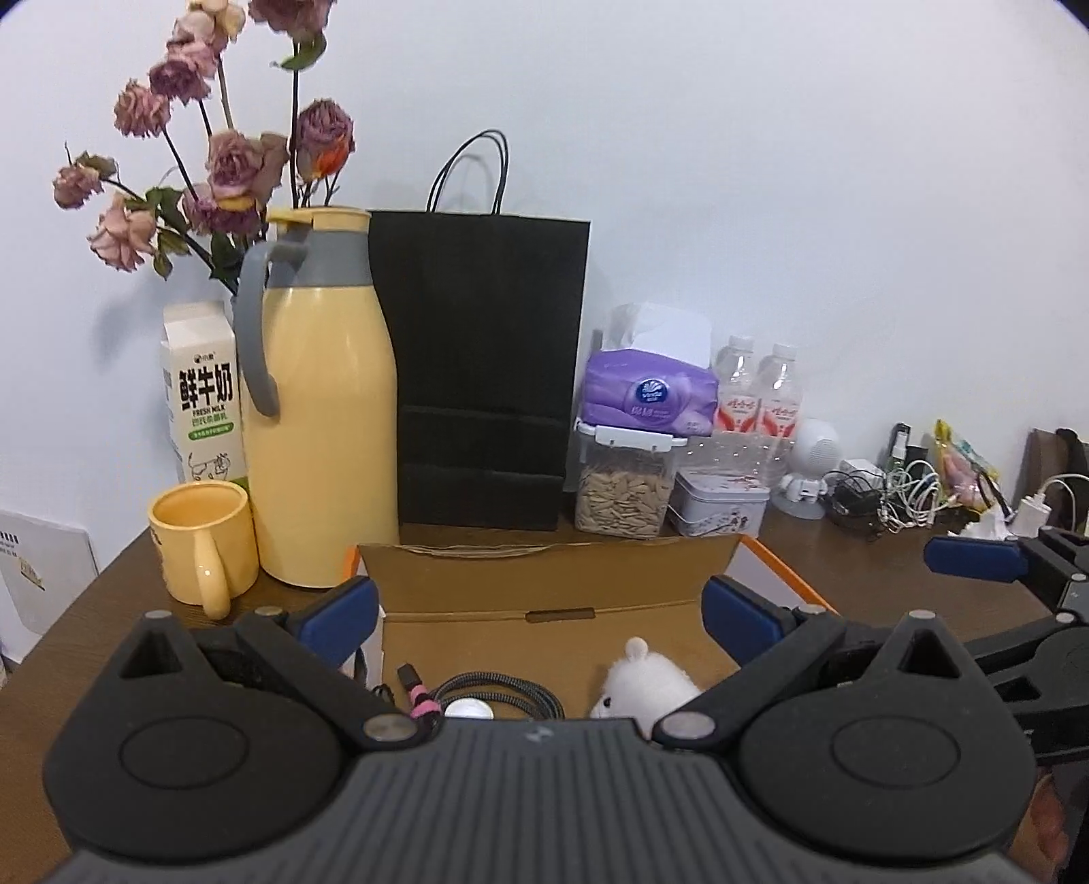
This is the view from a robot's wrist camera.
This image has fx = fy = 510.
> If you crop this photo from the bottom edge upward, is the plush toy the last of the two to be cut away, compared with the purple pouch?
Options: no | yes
no
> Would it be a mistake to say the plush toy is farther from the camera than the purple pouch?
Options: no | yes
yes
